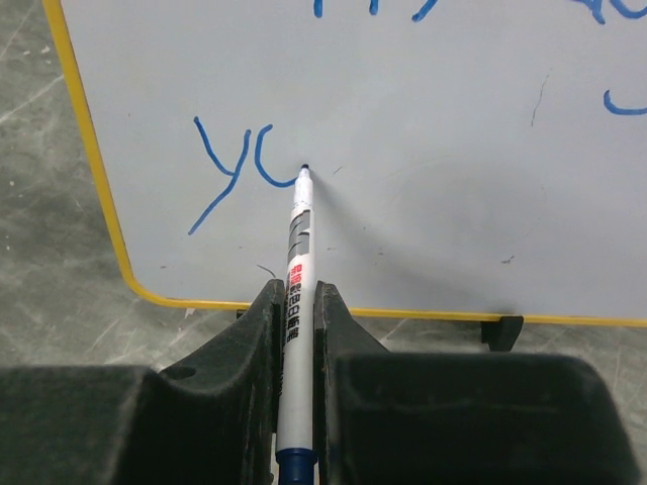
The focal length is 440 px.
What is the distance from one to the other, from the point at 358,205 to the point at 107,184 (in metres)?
0.120

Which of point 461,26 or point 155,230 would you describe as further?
point 155,230

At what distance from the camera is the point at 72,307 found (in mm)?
282

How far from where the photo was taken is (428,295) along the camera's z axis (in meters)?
0.258

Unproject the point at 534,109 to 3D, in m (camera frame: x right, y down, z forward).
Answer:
(0.089, -0.056, 0.185)

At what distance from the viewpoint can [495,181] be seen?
20.8cm

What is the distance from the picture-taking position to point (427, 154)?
0.198 metres

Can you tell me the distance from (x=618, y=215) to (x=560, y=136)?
6.3 cm

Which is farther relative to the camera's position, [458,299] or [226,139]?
[458,299]

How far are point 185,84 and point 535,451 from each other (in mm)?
180

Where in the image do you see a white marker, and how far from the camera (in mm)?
(298, 263), 149 mm

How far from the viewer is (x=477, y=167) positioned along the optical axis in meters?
0.203

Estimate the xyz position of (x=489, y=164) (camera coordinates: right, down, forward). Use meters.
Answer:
(0.077, -0.036, 0.202)

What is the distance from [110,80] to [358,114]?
0.102 m

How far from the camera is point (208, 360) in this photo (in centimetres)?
8.6

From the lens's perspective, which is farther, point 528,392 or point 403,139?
point 403,139

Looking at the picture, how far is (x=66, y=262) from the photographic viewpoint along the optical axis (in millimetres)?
287

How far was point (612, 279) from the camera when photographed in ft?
0.825
